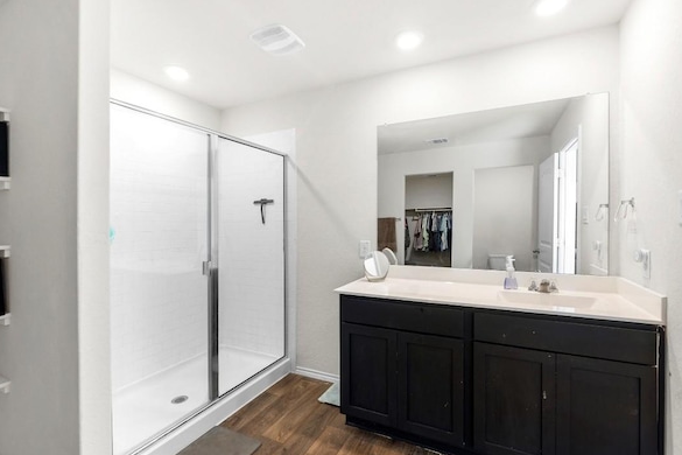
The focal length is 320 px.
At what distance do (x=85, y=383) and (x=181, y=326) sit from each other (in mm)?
1560

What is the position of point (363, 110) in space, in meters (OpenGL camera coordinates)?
(0.18, 0.94, -2.52)

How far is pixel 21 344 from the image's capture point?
1.52 m

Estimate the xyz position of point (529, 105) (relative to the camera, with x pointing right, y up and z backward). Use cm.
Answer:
(122, 78, -201)

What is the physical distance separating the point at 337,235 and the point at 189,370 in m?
1.69

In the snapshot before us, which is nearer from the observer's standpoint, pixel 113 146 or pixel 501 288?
pixel 501 288

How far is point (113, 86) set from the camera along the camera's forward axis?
2.34 m

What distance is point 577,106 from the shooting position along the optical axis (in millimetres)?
1907

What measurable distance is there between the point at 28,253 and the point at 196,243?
1.17 metres

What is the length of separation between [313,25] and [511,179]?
1.59 meters

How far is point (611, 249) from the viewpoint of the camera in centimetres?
183

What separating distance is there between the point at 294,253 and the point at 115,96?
1.79m

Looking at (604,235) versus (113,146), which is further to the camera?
(113,146)

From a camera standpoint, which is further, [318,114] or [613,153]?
[318,114]

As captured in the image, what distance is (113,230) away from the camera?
2371 mm

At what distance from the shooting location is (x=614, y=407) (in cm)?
137

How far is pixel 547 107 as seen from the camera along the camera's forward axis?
6.48 ft

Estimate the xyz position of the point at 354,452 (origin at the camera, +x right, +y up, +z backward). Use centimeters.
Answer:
(8, -130, -182)

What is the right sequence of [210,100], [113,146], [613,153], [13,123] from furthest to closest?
1. [210,100]
2. [113,146]
3. [613,153]
4. [13,123]

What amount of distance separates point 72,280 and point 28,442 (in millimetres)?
894

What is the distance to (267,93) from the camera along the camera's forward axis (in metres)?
2.84

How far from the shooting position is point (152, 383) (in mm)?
2549

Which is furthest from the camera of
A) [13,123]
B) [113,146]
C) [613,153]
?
[113,146]
